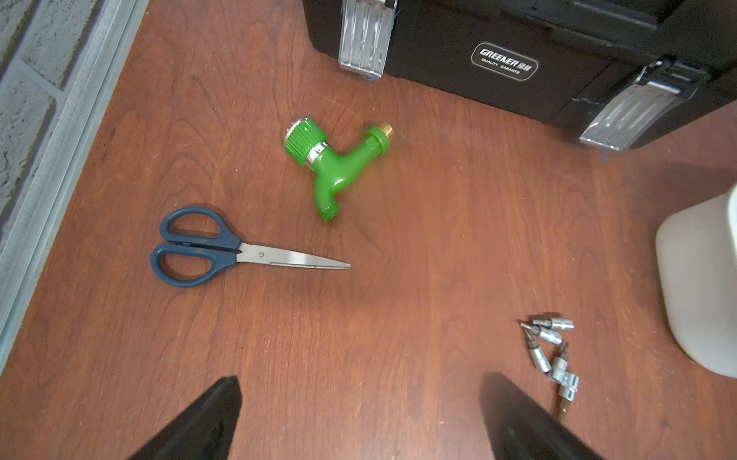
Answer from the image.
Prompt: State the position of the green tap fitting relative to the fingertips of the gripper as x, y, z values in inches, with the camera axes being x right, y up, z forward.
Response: [-0.9, 4.2, 5.5]

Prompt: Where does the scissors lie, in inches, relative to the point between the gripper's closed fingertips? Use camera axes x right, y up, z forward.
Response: [-4.6, 1.5, 5.1]

